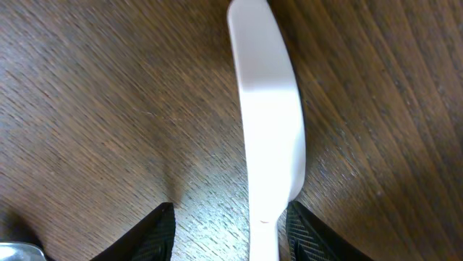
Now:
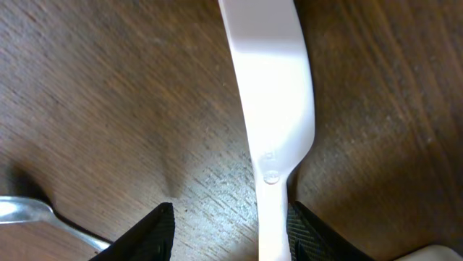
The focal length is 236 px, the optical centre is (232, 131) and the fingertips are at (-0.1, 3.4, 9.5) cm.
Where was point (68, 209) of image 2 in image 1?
[58, 252]
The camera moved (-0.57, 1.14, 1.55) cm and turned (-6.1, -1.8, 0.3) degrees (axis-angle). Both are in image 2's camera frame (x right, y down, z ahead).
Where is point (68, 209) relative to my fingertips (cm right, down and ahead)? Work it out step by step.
Match in image 1: (58, 252)
Lens distortion: small, but the shift is too small to rely on once the turn is undone
Depth: about 10.8 cm
Right of the camera: about -7.6 cm
Down from the camera: about 3.7 cm
From the fingertips = (right, down, depth) - fingertips = (-7.6, 3.7, 10.8) - (-0.1, 3.4, 9.5) = (-7.5, 0.3, 1.3) cm
Between the fingers? no
